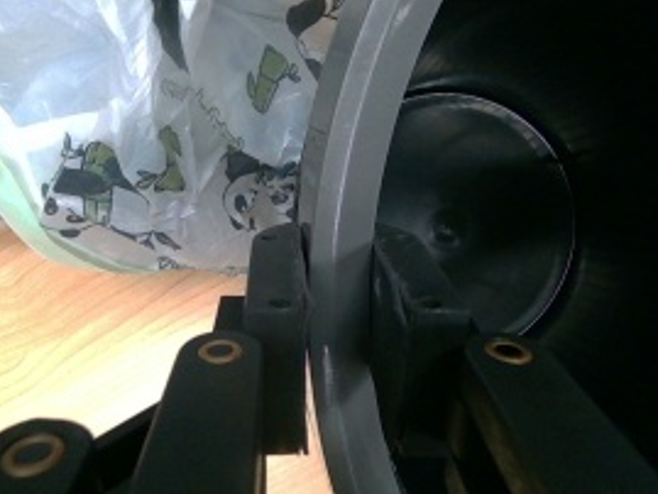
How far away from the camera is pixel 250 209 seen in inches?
10.94

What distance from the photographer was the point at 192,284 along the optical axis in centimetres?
36.5

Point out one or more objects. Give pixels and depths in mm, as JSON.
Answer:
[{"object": "panda-printed white plastic bag", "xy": [128, 103], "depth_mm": 184}]

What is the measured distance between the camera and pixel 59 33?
0.198m

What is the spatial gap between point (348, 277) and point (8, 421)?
0.367m

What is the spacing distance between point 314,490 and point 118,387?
16.1cm

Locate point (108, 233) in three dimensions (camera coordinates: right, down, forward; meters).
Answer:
(-0.109, -0.007, 0.254)

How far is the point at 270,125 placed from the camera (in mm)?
246

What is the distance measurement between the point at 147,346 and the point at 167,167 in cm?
19.8

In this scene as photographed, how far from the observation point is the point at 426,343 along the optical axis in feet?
0.248

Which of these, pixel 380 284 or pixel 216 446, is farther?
pixel 380 284

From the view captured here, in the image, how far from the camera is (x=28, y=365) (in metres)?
0.352

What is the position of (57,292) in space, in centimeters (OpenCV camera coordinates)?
(-18.8, 3.1, 35.1)

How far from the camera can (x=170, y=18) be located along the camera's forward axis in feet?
0.630

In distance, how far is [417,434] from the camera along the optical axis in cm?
8.1

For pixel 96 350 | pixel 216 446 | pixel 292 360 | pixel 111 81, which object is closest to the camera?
pixel 216 446

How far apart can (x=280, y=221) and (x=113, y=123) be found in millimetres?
125

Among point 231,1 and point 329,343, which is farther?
point 231,1
